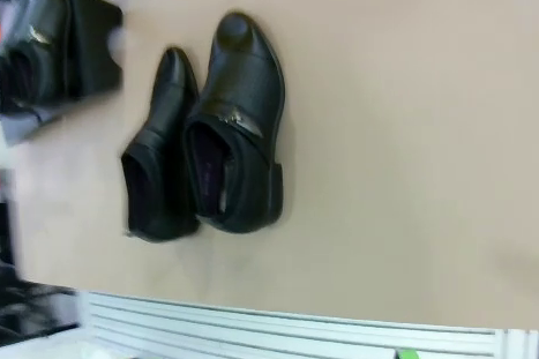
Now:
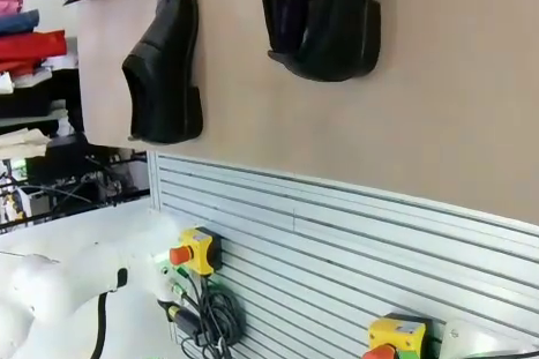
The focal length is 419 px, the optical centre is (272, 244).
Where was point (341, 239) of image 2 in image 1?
[264, 358]
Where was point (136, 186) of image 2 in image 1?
[60, 318]
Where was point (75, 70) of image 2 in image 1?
[3, 205]
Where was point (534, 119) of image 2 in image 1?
[407, 242]
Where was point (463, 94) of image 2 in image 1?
[350, 230]
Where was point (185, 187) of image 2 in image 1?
[117, 321]
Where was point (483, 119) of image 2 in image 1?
[367, 248]
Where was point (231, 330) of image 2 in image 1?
out of view
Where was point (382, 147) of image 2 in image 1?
[290, 279]
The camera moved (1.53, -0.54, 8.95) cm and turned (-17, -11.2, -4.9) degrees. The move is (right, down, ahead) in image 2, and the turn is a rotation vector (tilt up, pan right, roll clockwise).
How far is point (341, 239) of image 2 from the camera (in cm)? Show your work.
Match in image 1: (264, 358)
Lens distortion: small
Without the rotation = (264, 358) rotated by (17, 11.2, 4.9) degrees = (342, 234)
Disparity in y = 234 - 239 = -5 px, too small to triangulate
Depth by eye ≈ 63.0 cm
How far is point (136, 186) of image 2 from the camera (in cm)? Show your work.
Match in image 1: (60, 318)
Lens distortion: too large to triangulate
Depth by eye ≈ 304.4 cm
